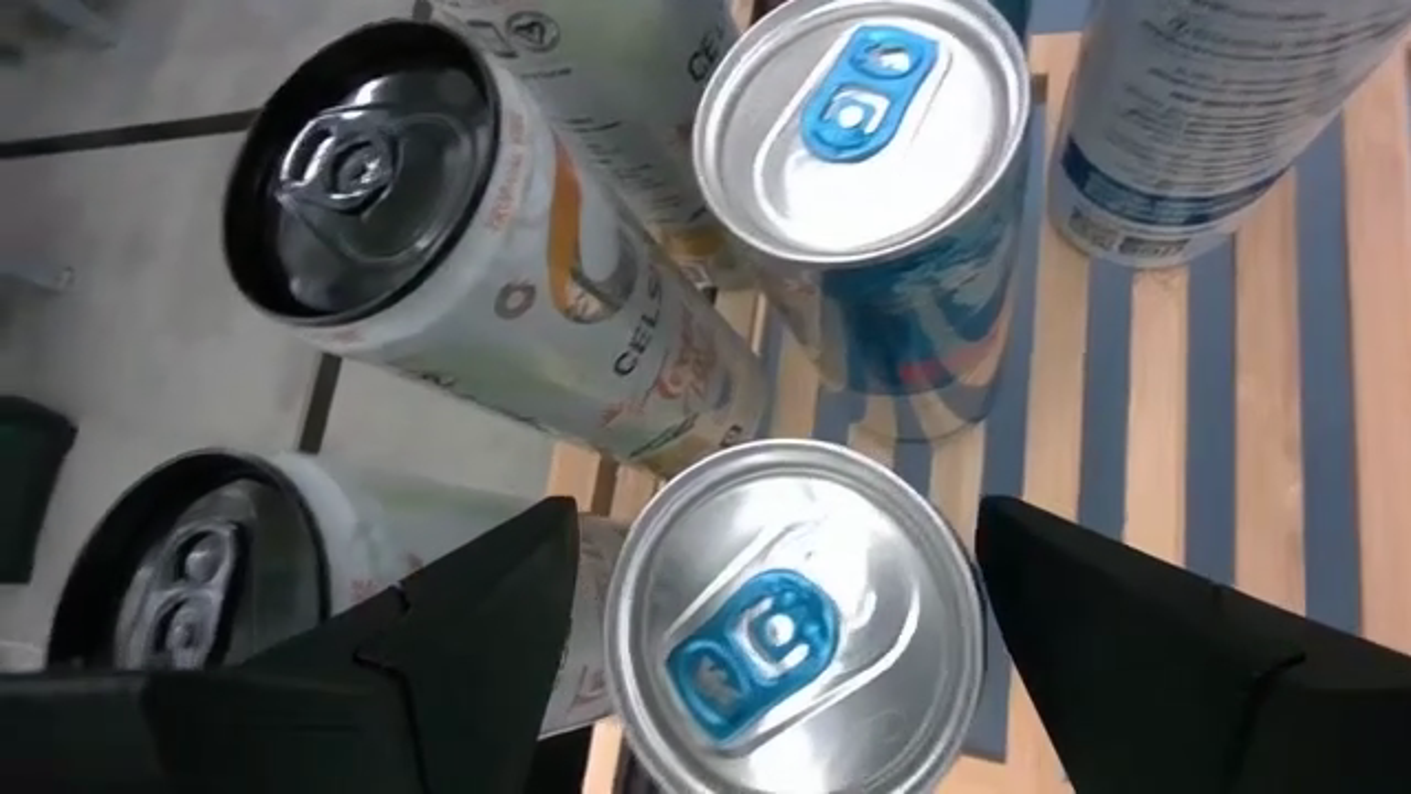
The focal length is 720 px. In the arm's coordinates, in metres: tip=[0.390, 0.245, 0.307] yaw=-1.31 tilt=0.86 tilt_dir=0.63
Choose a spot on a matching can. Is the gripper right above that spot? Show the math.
Matching can: pixel (1218, 80)
Going straight down, the gripper lands at: (778, 528)
Gap right in the picture ≈ 0.085 m
Gap up in the picture ≈ 0.085 m
Picture right, in the arm's axes = (cos(yaw), sin(yaw)) = (cos(-1.31), sin(-1.31)) = (0.258, -0.966)
Picture up, in the arm's axes = (-sin(yaw), cos(yaw)) = (0.966, 0.258)
Move = gap right × picture right + gap up × picture up = 0.085 × (0.258, -0.966) + 0.085 × (0.966, 0.258) = (0.104, -0.060) m
Goal = tip + move = (0.390, 0.245) + (0.104, -0.060) = (0.494, 0.185) m
Length of the move = √(0.104² + (-0.060)²) = 0.120 m
Lined up (within 0.02 m)? 0.120 ≥ 0.02, so no
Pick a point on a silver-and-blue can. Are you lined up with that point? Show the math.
Silver-and-blue can: pixel (860, 146)
Going straight down, the gripper lands at: (778, 528)
Gap right in the picture ≈ 0.022 m
Gap up in the picture ≈ 0.051 m
Picture right, in the arm's axes = (cos(yaw), sin(yaw)) = (cos(-1.31), sin(-1.31)) = (0.258, -0.966)
Picture up, in the arm's axes = (-sin(yaw), cos(yaw)) = (0.966, 0.258)
Move = gap right × picture right + gap up × picture up = 0.022 × (0.258, -0.966) + 0.051 × (0.966, 0.258) = (0.055, -0.008) m
Goal = tip + move = (0.390, 0.245) + (0.055, -0.008) = (0.445, 0.237) m
Length of the move = √(0.055² + (-0.008)²) = 0.056 m
Lined up (within 0.02 m)? 0.056 ≥ 0.02, so no
